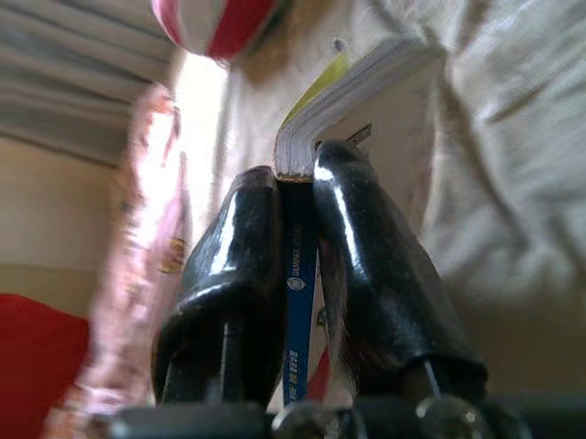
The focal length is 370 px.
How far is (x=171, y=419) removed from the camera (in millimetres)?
51

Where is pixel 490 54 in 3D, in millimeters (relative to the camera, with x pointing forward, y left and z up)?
(235, -130, 107)

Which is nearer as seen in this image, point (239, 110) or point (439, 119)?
point (439, 119)

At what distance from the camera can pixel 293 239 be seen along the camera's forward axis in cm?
8.5

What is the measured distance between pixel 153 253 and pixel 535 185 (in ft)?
2.38

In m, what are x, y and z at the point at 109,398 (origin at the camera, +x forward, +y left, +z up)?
(0.777, 0.388, -0.386)

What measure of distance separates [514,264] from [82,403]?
1.02m

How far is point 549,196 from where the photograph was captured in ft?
0.60

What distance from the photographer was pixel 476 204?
0.22 metres

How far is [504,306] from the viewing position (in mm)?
191

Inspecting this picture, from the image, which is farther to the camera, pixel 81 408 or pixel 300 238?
pixel 81 408

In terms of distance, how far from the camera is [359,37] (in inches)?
15.09

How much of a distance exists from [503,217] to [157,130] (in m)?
1.16

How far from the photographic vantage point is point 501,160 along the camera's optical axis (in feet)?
0.70

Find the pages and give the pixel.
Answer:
(352, 96)

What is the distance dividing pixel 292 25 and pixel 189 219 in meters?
0.45

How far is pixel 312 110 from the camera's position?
3.70 inches

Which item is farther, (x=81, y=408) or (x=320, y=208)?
(x=81, y=408)
